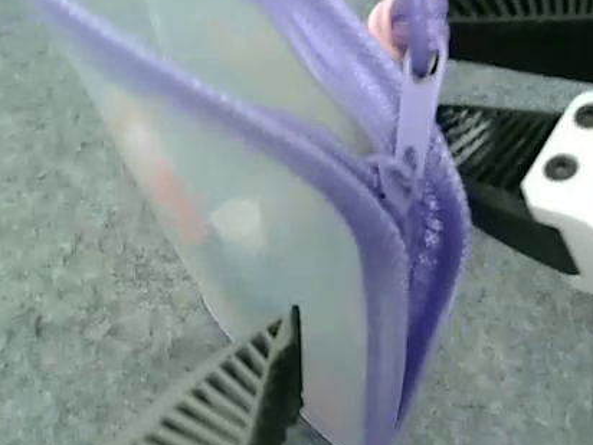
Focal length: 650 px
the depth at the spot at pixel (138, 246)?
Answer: About 12.8 inches.
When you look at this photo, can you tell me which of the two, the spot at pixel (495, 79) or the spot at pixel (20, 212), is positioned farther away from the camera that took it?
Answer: Probably the spot at pixel (495, 79).
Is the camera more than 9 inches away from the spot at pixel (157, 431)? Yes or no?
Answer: No
